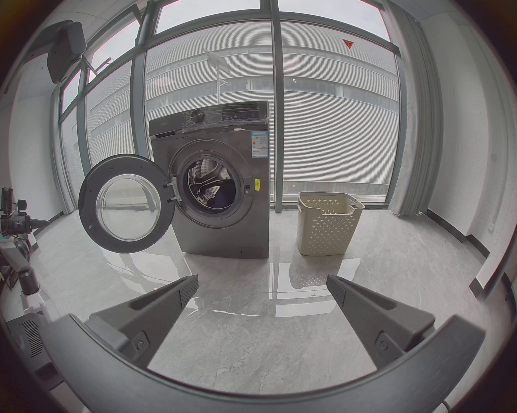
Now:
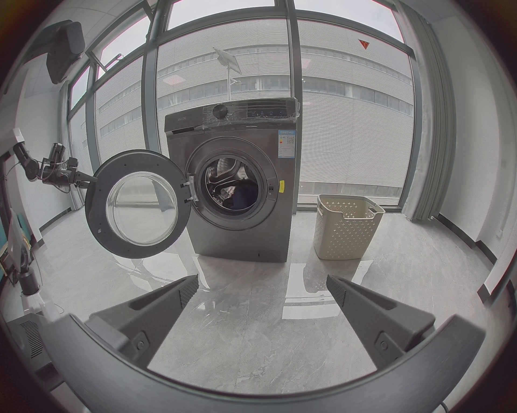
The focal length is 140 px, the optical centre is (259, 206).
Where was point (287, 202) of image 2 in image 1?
[264, 200]
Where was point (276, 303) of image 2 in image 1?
[256, 297]
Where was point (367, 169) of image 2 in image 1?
[352, 166]
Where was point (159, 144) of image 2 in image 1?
[147, 146]
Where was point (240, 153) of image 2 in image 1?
[218, 154]
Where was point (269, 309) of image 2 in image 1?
[250, 304]
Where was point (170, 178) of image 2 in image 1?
[153, 179]
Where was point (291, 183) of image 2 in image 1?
[266, 182]
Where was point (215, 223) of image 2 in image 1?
[198, 221]
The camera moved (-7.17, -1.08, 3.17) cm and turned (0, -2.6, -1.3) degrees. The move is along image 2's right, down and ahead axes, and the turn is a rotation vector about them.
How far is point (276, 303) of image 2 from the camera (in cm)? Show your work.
Same point in image 1: (256, 297)
Lens distortion: too large to triangulate
Estimated depth: about 56.9 cm
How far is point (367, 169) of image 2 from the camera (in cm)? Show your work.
Same point in image 1: (352, 166)
Lens distortion: too large to triangulate
Estimated depth: about 120.7 cm
